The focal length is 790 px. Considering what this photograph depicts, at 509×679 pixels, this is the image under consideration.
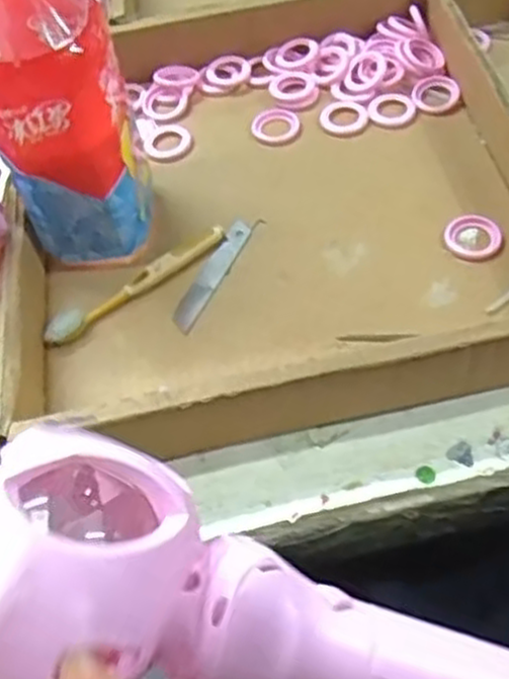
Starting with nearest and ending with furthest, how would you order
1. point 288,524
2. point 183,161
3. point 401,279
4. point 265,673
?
point 265,673, point 288,524, point 401,279, point 183,161

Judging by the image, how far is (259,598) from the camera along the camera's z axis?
0.264 meters

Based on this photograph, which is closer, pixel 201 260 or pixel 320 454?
pixel 320 454

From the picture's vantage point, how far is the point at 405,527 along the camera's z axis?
44.4cm

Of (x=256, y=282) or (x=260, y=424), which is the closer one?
(x=260, y=424)

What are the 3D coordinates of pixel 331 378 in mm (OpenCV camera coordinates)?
(42, 21, 427)

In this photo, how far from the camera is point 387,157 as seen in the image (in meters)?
0.586

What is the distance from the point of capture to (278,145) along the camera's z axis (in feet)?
1.991

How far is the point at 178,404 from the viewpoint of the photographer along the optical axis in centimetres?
42.1

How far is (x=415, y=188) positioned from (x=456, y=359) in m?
0.183

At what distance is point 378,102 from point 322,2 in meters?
0.100

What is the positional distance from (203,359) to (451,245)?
184 millimetres

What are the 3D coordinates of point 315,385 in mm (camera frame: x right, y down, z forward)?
(33, 25, 431)

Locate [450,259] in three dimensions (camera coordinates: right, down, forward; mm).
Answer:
(131, -54, 523)

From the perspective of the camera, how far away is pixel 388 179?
57.3 centimetres

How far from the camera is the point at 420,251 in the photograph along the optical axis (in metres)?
0.532

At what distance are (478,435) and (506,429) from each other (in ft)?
0.055

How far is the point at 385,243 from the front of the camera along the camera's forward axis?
21.25 inches

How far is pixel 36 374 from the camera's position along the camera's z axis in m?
0.501

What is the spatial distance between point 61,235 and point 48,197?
0.111 ft

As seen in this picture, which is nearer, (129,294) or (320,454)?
(320,454)

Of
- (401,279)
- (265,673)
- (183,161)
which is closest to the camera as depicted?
(265,673)

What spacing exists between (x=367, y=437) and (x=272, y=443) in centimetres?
5.5
